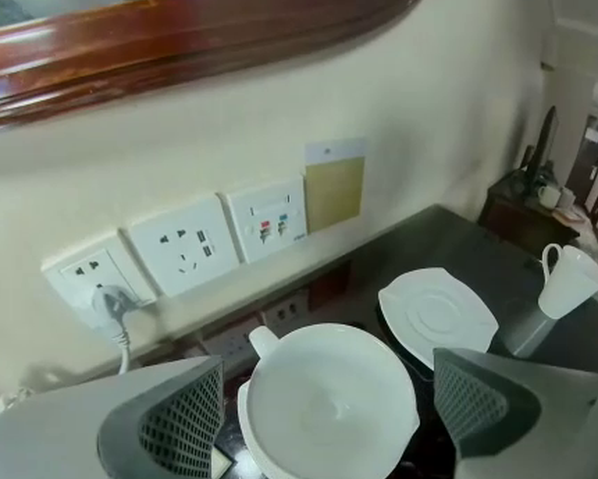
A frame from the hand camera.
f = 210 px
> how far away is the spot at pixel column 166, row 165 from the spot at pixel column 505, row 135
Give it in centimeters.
From the spot at pixel column 505, row 135 to the spot at pixel column 166, row 165 it is 122.9 cm.
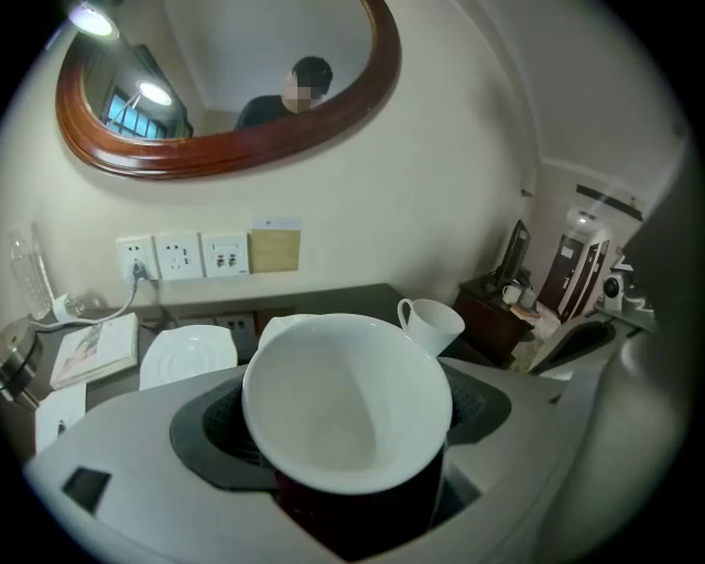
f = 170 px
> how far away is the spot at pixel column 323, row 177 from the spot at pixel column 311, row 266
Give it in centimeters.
From the spot at pixel column 311, row 266 to the spot at pixel column 323, row 177 it is 20.0 cm.
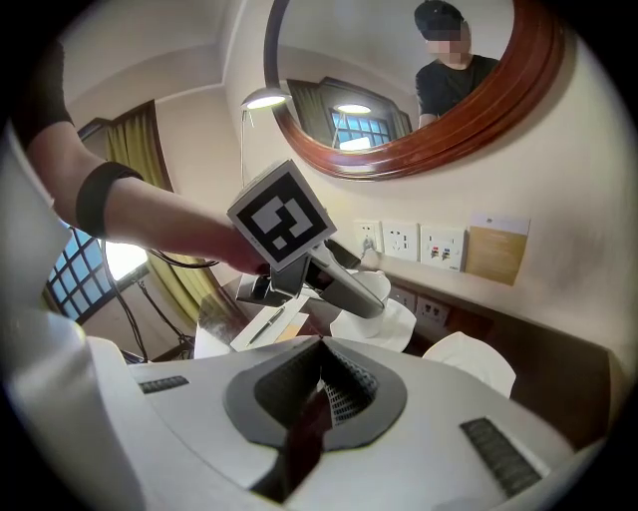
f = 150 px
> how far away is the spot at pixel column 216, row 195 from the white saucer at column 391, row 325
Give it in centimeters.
From the white saucer at column 391, row 325 to the spot at pixel column 216, row 195 it is 130.8 cm.
